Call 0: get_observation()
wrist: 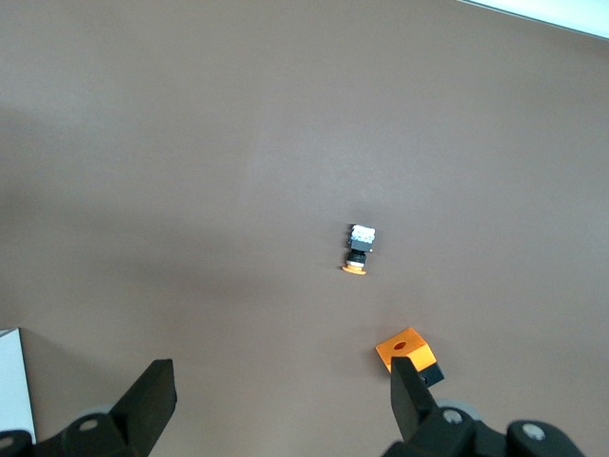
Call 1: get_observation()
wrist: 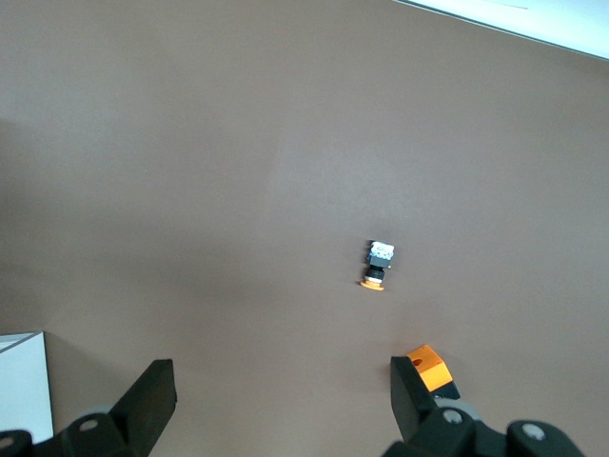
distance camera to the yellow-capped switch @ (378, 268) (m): 0.603
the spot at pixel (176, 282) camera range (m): 0.612
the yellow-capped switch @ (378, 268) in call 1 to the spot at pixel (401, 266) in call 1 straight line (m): 0.048
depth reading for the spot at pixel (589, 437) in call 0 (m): 0.673
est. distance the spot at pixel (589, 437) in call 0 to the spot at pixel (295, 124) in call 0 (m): 0.774
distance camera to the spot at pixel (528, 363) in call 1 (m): 0.644
